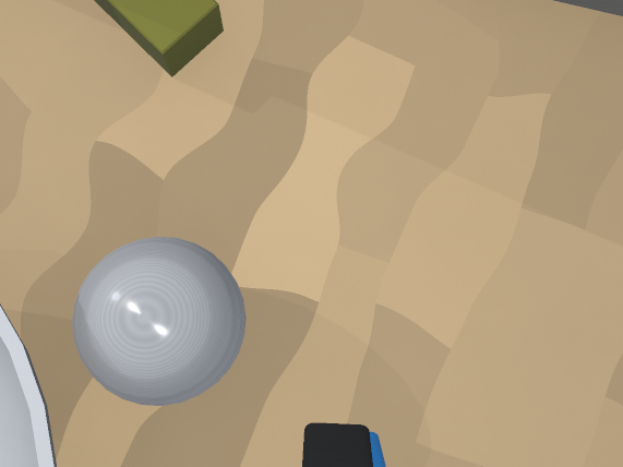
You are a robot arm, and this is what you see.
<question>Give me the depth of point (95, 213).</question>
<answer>Point (95, 213) sits 194 millimeters from the camera.</answer>
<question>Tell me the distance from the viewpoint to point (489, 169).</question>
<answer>The distance from the camera to point (489, 169) is 202 millimeters.</answer>
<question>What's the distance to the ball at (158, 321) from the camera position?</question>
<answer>The ball at (158, 321) appears at a camera distance of 148 millimeters.</answer>
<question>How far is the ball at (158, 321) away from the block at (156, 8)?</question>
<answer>A straight line from the ball at (158, 321) to the block at (156, 8) would be 92 millimeters long.</answer>
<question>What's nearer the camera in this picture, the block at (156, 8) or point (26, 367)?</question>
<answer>Between the block at (156, 8) and point (26, 367), the one more in the foreground is point (26, 367).</answer>
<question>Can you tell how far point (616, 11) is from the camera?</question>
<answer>In this image, the depth of point (616, 11) is roughly 210 millimeters.</answer>
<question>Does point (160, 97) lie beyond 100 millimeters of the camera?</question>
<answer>Yes</answer>
